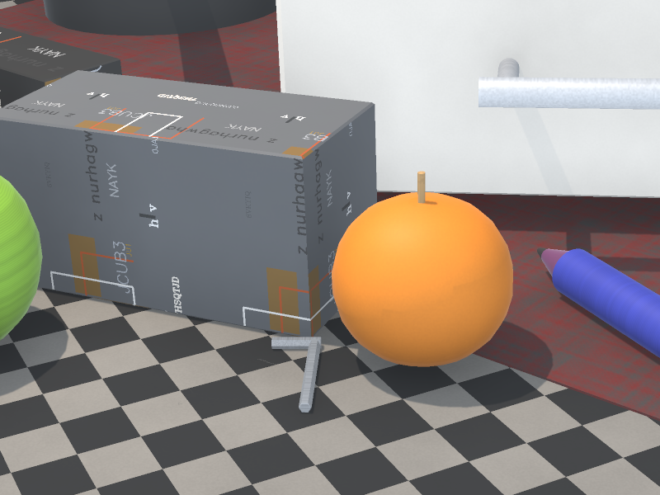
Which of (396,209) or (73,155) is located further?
(73,155)

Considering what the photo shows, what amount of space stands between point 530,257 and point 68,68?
0.256 m

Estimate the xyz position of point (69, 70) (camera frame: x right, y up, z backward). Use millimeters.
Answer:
(-125, 85, -637)

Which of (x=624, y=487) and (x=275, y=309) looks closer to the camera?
(x=624, y=487)

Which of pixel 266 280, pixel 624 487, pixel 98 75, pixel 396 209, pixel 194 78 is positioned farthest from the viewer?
pixel 194 78

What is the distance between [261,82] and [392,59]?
0.228m

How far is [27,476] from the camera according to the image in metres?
0.391

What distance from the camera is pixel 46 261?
49.8 cm

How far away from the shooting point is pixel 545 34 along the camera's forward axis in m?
0.501

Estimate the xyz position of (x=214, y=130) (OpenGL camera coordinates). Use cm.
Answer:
(-4.0, 4.0, -45.8)

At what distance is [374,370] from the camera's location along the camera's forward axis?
0.441 m

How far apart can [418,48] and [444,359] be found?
0.467ft

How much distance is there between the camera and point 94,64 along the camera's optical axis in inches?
25.36

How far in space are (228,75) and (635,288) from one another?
357 mm

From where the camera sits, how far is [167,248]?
1.543 feet

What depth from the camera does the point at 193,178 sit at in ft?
1.487

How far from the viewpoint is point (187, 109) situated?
18.91 inches
